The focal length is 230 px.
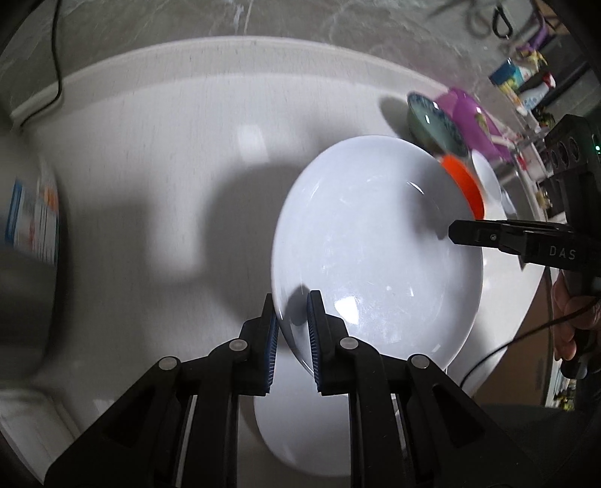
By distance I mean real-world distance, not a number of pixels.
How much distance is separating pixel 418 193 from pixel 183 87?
33.4 centimetres

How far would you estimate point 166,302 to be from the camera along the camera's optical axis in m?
0.194

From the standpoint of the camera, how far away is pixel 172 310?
19.4 cm

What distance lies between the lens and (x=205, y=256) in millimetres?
218

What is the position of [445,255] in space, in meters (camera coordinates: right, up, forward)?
(0.128, -0.010, 0.170)

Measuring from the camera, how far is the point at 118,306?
0.175m

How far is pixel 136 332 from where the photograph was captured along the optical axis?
6.87 inches

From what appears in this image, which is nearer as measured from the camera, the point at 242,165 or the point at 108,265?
the point at 108,265

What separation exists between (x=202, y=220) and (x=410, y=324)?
0.220 metres

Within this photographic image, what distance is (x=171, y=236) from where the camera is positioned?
0.212 m

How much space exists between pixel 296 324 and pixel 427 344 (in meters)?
0.113

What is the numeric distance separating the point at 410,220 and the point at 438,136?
36.0 cm

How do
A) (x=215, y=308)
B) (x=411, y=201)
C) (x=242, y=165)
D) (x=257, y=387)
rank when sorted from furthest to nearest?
1. (x=242, y=165)
2. (x=215, y=308)
3. (x=411, y=201)
4. (x=257, y=387)

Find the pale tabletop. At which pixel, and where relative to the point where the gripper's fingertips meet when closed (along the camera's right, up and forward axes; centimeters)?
(169, 150), offset (-15.8, 14.9, 10.5)

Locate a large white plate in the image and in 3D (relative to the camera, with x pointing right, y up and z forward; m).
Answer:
[375, 262], at (0.056, -0.014, 0.160)

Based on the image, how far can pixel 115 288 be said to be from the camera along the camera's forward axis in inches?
7.02

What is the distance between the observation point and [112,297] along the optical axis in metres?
0.175

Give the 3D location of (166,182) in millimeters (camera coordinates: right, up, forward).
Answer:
(-150, 69, 225)

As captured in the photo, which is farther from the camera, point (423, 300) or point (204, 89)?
point (204, 89)
